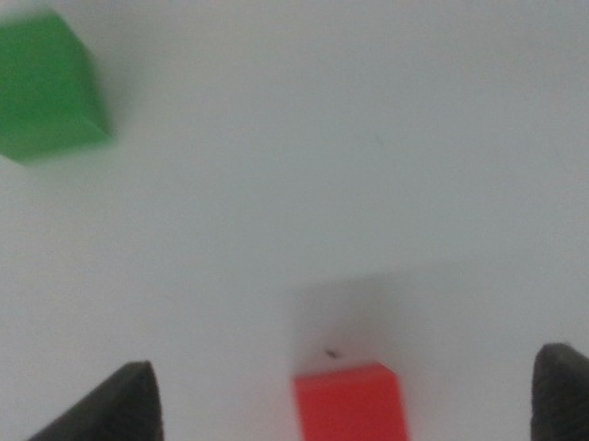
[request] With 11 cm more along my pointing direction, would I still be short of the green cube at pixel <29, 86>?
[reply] yes
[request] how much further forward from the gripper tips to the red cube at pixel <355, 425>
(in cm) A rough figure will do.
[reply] 11 cm
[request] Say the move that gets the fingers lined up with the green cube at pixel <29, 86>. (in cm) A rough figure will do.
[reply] left 14 cm, then up 3 cm
